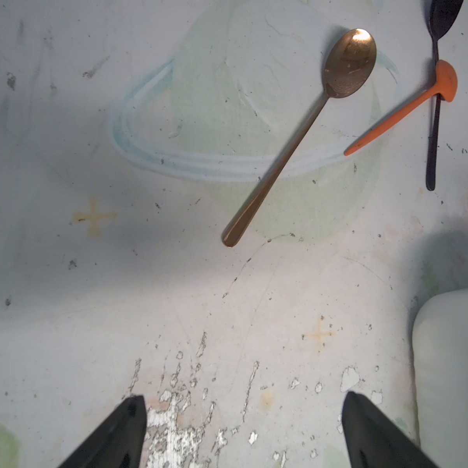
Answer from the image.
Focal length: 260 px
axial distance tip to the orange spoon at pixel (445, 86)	240 mm
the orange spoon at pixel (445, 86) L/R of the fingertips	right
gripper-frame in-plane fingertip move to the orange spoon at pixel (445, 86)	right: 201 mm, up: 101 mm
